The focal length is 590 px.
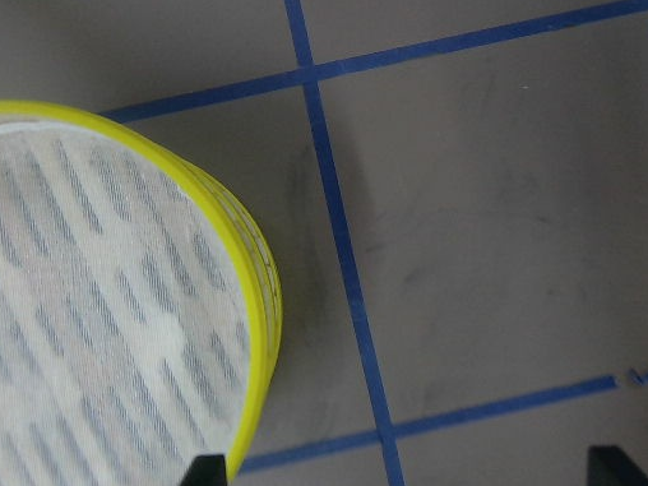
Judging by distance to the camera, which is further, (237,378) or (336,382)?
(336,382)

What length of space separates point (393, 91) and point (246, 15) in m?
0.106

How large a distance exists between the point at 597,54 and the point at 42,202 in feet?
1.120

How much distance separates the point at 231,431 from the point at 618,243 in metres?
0.267

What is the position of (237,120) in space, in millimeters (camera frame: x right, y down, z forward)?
(-55, -79, 383)

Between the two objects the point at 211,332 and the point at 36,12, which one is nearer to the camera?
the point at 211,332

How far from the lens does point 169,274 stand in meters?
0.299

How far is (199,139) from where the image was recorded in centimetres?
38.4

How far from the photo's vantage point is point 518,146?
1.235 ft

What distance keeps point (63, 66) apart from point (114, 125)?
0.160m

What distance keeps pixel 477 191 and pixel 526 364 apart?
0.117 metres

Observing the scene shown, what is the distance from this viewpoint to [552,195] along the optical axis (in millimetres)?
376

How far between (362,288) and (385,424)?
8.9 centimetres

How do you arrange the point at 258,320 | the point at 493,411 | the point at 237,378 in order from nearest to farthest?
the point at 258,320 → the point at 237,378 → the point at 493,411

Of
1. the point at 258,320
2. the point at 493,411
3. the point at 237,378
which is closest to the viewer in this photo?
the point at 258,320

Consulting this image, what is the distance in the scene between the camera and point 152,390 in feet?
0.995

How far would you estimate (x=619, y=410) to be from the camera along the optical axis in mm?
375

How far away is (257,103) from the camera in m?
0.383

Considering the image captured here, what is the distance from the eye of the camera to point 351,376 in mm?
381

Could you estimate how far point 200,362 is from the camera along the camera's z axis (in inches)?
11.86

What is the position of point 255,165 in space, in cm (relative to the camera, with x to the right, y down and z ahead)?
(-4.4, -5.0, 38.3)

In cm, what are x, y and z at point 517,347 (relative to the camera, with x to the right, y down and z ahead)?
(12.6, 6.8, 37.7)

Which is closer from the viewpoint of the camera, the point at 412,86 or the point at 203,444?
the point at 203,444
